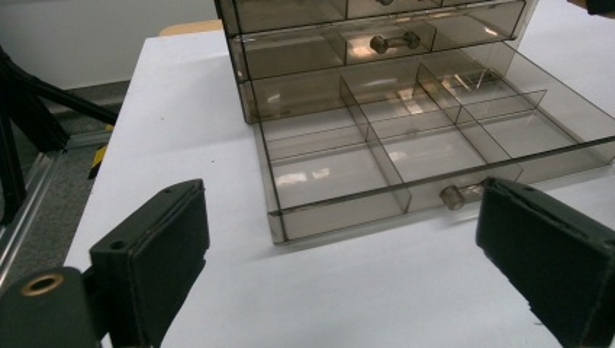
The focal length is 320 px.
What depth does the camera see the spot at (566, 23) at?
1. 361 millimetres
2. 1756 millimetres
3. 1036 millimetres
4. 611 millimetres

1.

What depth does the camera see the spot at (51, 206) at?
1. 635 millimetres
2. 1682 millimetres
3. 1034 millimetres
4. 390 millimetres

3.

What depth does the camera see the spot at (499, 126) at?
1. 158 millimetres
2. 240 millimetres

2.

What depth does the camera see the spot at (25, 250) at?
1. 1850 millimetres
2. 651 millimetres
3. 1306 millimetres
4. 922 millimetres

4.

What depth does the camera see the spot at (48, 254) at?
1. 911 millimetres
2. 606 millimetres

1.

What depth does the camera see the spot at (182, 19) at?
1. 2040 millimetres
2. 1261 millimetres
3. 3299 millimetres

2.

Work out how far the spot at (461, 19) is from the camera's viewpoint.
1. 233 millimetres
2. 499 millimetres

1.

